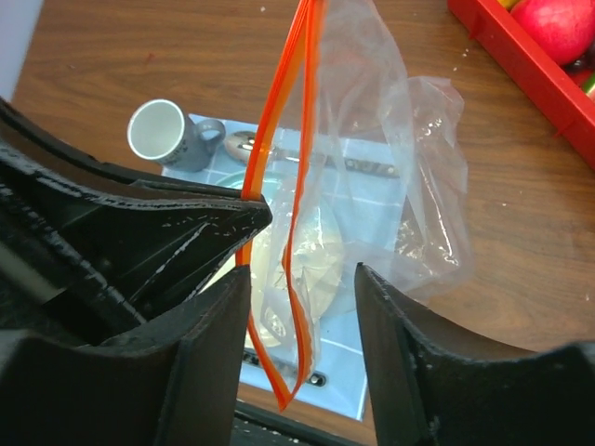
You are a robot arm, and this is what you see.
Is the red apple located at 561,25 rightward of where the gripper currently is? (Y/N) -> Y
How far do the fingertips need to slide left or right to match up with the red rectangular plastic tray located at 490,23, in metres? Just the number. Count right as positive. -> +0.182
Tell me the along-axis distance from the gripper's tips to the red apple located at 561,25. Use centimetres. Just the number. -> 27.4
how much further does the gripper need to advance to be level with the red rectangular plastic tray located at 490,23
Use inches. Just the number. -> 11.7
